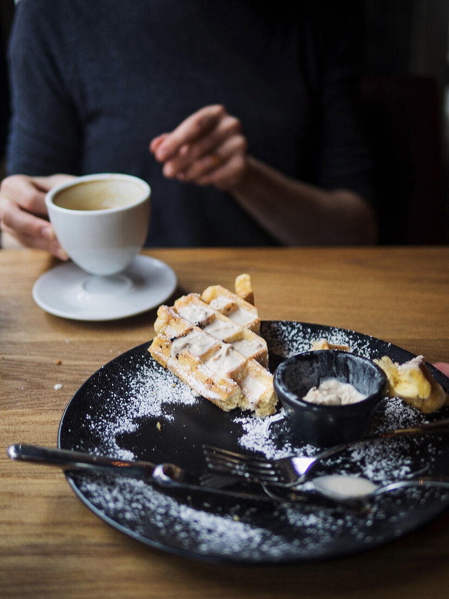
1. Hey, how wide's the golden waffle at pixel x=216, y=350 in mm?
76
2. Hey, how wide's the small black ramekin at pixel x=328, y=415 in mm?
70
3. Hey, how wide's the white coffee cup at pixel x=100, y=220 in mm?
96
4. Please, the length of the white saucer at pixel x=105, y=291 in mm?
133
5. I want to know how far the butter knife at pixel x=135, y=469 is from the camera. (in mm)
493
